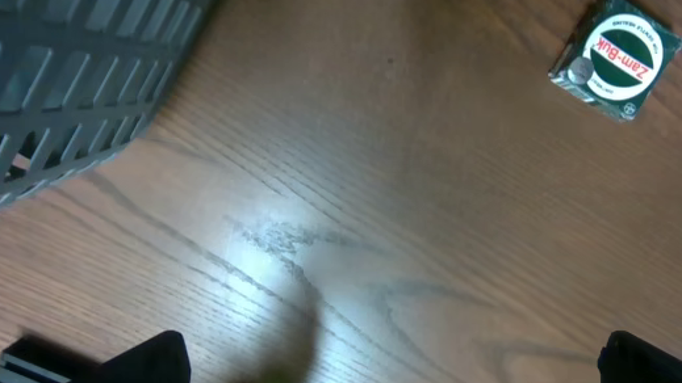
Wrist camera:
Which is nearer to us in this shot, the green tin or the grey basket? The grey basket
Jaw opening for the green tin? 6.5 cm
